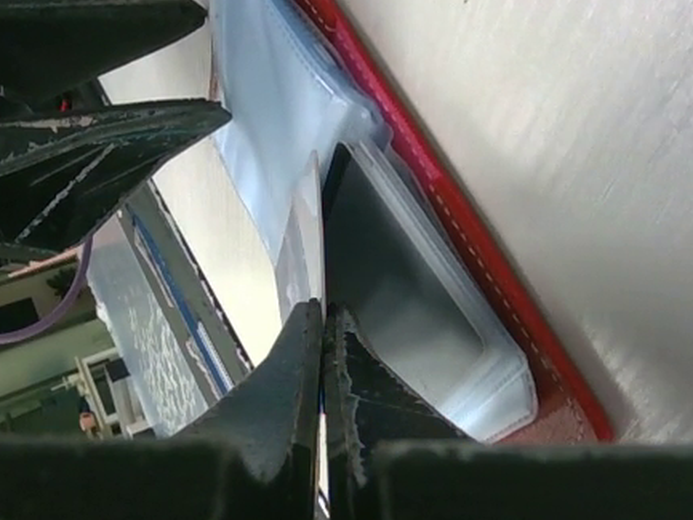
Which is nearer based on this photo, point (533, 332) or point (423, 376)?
point (533, 332)

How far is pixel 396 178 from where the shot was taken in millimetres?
140

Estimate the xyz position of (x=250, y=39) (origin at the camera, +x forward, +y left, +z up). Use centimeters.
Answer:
(17.2, 2.4, 5.6)

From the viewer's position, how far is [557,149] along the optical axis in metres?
0.110

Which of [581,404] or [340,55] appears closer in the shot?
[581,404]

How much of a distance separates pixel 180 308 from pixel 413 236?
1.003 ft

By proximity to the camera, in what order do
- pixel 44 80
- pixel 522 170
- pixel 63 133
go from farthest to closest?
pixel 44 80, pixel 63 133, pixel 522 170

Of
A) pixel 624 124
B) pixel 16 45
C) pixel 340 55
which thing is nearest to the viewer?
pixel 624 124

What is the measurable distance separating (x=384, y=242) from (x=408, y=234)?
0.40 inches

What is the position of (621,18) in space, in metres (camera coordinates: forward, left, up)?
(0.091, -0.037, 0.032)

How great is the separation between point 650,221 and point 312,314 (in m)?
0.062

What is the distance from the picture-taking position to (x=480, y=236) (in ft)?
0.431

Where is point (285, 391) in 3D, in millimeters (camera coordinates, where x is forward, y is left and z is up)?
(94, 8, -18)

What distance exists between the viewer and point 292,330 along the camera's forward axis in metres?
0.123

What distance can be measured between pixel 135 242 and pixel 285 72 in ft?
1.100

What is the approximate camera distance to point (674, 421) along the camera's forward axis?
0.352 feet

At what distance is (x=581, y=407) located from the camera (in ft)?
0.394

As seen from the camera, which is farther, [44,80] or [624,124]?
[44,80]

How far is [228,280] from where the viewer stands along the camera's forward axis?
31.4 cm

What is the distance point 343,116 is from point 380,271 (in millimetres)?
35

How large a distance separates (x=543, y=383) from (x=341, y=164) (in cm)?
6.2

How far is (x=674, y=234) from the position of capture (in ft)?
0.315

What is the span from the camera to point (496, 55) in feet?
0.375
